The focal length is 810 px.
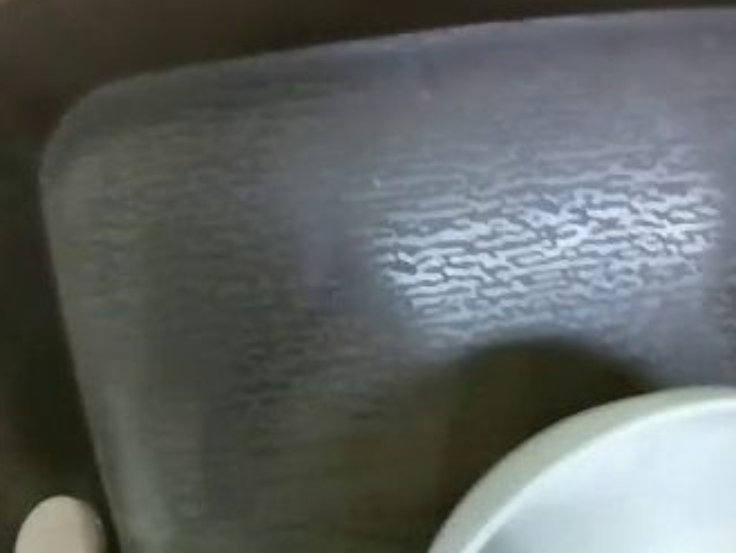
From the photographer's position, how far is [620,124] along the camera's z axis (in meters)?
0.178

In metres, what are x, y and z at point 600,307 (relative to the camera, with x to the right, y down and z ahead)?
(0.054, 0.007, 0.183)

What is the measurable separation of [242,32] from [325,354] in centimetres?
6.9

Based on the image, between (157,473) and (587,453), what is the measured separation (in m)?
0.089

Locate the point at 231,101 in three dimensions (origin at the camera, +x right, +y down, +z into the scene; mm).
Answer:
(-27, -35, 160)

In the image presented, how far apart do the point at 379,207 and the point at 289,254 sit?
21 millimetres

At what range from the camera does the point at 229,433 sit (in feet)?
0.556

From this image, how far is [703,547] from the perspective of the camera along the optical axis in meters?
0.163

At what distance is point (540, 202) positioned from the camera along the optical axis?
0.176 m

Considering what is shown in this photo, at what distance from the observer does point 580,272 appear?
0.591ft

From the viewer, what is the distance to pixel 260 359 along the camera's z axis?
0.169 meters

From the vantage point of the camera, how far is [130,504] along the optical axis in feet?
0.545

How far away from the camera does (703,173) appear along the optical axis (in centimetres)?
18.5

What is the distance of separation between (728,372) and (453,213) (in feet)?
0.284

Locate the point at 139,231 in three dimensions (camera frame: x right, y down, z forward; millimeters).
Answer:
(-46, -9, 159)

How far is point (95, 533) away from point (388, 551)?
6.7cm

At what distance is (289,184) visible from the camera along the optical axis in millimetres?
165

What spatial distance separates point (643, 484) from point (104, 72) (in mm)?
138
